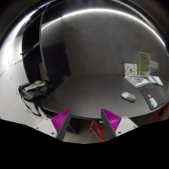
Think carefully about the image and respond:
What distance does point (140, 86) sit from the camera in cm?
43.0

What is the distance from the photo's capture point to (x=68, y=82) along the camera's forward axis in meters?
0.708

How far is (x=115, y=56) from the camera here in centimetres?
65.6

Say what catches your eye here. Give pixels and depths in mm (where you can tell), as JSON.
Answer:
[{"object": "dark table", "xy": [83, 90], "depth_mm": 527}, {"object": "black backpack", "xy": [35, 90], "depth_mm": 419}, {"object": "mouse", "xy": [129, 96], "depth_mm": 345}, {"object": "box", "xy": [143, 60]}]

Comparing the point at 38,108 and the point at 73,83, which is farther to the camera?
the point at 73,83

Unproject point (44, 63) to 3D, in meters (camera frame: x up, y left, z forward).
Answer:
(0.173, 0.334, 0.463)

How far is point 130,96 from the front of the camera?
1.129 feet

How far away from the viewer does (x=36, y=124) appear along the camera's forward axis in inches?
28.86

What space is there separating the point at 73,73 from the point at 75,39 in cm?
46.1

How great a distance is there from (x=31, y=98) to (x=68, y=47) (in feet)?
2.357

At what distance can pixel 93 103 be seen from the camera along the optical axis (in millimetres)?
393

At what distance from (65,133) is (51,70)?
125.1 centimetres

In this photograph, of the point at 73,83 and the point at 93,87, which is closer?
the point at 93,87

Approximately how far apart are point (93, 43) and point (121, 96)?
2.044ft

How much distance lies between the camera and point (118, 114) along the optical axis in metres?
0.283

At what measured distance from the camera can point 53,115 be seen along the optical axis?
3.146ft

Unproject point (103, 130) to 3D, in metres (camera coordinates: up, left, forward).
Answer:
(-0.376, -0.148, 0.418)

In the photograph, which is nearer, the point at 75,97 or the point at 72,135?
the point at 75,97
